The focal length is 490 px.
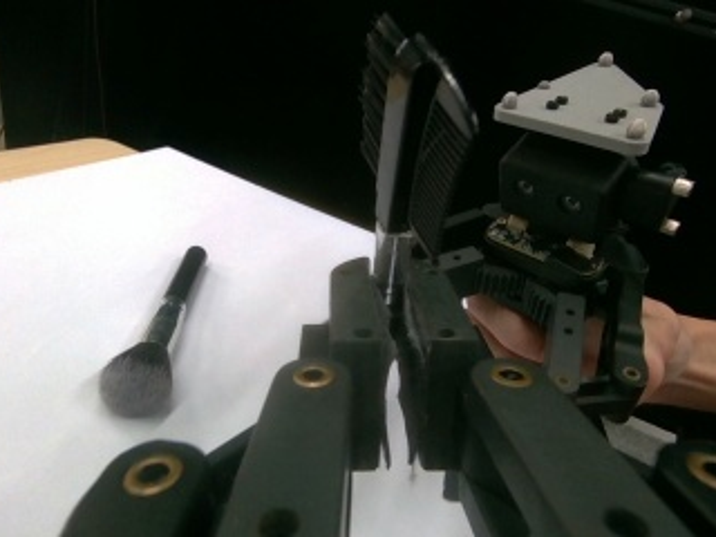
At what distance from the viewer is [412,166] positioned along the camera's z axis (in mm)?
85

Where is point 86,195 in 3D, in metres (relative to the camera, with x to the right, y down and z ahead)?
(-0.241, -0.064, 0.419)

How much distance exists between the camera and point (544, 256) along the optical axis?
203 mm

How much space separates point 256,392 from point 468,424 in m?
0.223

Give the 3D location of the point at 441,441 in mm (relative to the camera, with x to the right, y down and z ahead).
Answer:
(14, 29, 81)

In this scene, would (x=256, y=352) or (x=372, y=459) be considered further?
(x=256, y=352)

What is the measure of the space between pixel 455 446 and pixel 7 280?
32.1cm

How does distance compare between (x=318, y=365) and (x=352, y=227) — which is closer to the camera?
(x=318, y=365)

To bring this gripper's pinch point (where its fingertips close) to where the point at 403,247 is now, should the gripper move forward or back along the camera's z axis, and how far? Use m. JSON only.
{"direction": "back", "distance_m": 0.020}

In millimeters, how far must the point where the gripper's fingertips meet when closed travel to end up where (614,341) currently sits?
105

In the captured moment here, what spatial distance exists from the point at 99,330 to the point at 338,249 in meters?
0.240

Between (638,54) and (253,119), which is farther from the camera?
(253,119)

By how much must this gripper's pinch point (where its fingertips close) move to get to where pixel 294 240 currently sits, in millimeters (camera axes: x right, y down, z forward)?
(-66, -34, 347)

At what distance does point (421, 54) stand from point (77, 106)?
1.451m

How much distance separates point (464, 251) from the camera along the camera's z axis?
218 millimetres

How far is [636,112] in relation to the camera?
18.6cm

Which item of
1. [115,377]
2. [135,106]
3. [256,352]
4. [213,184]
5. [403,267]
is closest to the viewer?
[403,267]

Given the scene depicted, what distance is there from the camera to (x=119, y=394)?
9.16 inches

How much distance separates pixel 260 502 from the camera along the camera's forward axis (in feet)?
0.161

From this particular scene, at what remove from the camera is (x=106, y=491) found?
0.173ft

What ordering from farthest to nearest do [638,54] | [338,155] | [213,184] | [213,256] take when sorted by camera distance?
[338,155]
[638,54]
[213,184]
[213,256]

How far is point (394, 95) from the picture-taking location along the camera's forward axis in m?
0.079

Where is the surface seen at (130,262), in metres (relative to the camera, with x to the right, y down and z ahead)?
(-0.168, -0.004, 0.352)

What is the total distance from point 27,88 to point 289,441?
1.405 meters

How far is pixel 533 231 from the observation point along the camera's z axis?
0.704 ft

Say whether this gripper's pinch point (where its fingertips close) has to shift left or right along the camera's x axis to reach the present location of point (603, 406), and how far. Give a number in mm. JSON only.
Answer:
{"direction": "right", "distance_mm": 74}

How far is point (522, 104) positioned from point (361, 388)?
166 millimetres
